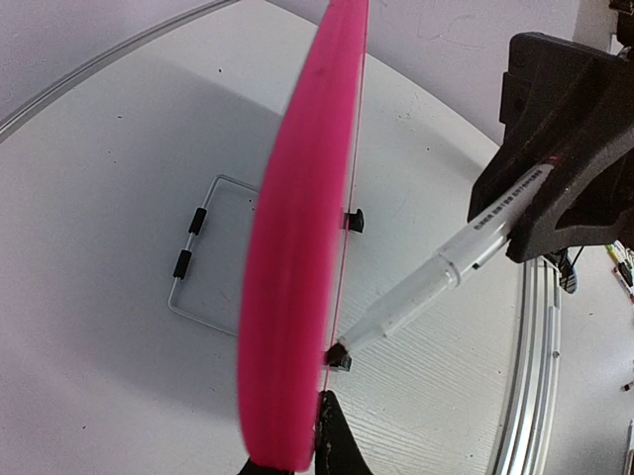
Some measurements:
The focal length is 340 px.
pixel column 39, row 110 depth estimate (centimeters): 32.0
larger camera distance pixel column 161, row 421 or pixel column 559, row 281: pixel column 559, row 281
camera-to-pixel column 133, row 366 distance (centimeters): 24.0
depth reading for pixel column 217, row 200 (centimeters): 34.3
